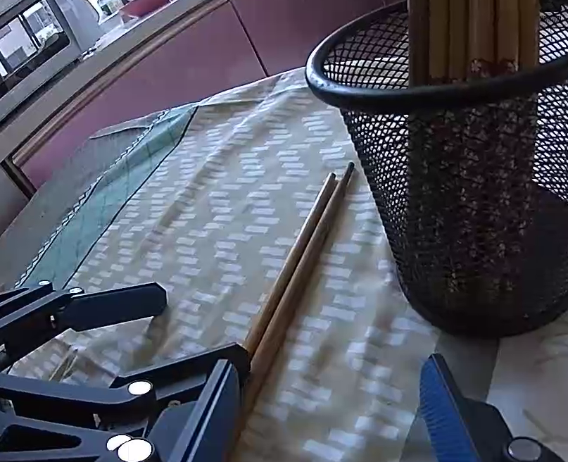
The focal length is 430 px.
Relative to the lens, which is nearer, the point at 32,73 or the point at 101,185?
the point at 101,185

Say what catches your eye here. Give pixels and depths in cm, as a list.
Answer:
- holder (478,196): 10.1 cm

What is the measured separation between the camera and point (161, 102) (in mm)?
933

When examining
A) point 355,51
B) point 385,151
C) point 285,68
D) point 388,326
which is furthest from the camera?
point 285,68

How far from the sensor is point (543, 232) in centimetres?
10.7

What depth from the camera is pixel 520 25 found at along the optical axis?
11.1cm

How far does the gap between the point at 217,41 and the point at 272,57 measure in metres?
0.231

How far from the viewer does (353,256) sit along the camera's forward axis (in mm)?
197

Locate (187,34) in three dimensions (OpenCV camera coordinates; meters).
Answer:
(-0.245, -0.484, 0.975)

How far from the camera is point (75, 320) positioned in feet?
0.641

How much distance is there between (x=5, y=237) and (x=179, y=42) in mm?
682

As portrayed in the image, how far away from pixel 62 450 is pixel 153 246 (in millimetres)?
199

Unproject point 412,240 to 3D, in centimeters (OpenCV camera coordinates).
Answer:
(4.0, 0.3, 13.3)

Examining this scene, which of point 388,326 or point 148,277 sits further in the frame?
point 148,277

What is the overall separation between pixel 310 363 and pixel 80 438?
0.095m

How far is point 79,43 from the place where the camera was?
2.901 ft

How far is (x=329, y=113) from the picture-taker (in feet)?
1.012

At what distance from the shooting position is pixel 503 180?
3.76 inches
